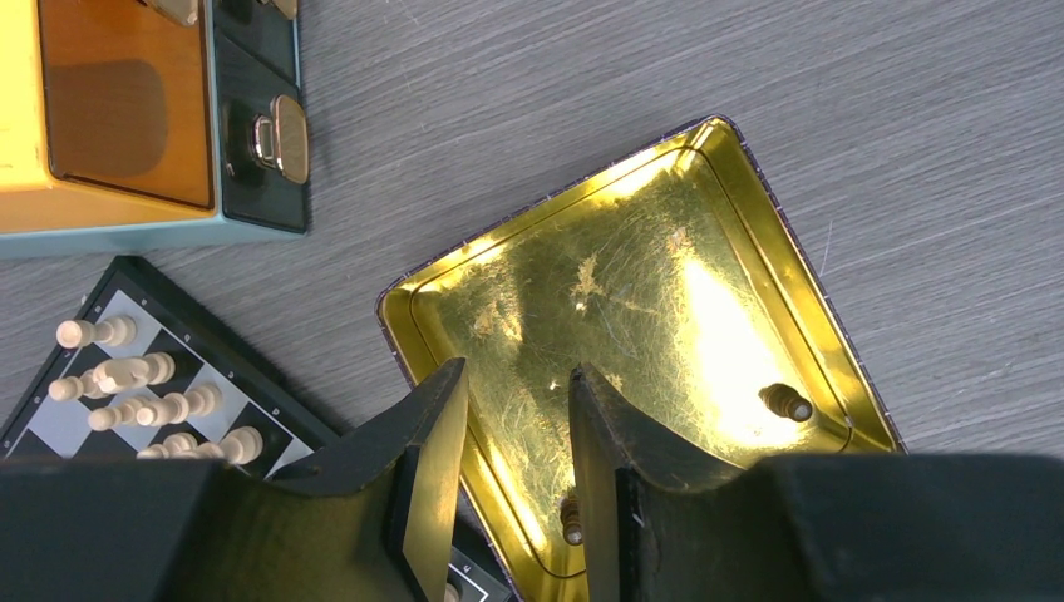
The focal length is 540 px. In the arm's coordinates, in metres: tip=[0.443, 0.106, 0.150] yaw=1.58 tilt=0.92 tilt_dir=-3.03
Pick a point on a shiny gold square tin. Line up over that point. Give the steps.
Shiny gold square tin: at (644, 279)
Where the gripper would land: (551, 353)
Offset right in the picture: about 0.046 m
Offset up in the picture: about 0.038 m
Picture right, in the arm's axes = (cos(yaw), sin(yaw)) = (cos(1.58), sin(1.58)) = (-0.009, 1.000)
Picture up, in the arm's axes = (-sin(yaw), cos(yaw)) = (-1.000, -0.009)
Move = offset right * picture right + offset up * picture up = 0.046 * (-0.009, 1.000) + 0.038 * (-1.000, -0.009) = (-0.038, 0.046) m
Goal = tip + move = (0.443, 0.106) + (-0.038, 0.046) = (0.405, 0.152) m
Distance to move = sqrt((-0.038)^2 + 0.046^2) = 0.060 m
Lined up already (within 0.02 m)? 0.060 >= 0.02, so no
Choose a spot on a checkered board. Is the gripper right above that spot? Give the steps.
Checkered board: at (45, 432)
Where the gripper would land: (551, 353)
Offset right in the picture: about -0.278 m
Offset up in the picture: about -0.043 m
Picture right, in the arm's axes = (cos(yaw), sin(yaw)) = (cos(1.58), sin(1.58)) = (-0.009, 1.000)
Picture up, in the arm's axes = (-sin(yaw), cos(yaw)) = (-1.000, -0.009)
Move = offset right * picture right + offset up * picture up = -0.278 * (-0.009, 1.000) + (-0.043) * (-1.000, -0.009) = (0.046, -0.278) m
Goal = tip + move = (0.443, 0.106) + (0.046, -0.278) = (0.489, -0.172) m
Distance to move = sqrt(0.046^2 + (-0.278)^2) = 0.282 m
Lined up (within 0.02 m)? 0.282 >= 0.02, so no
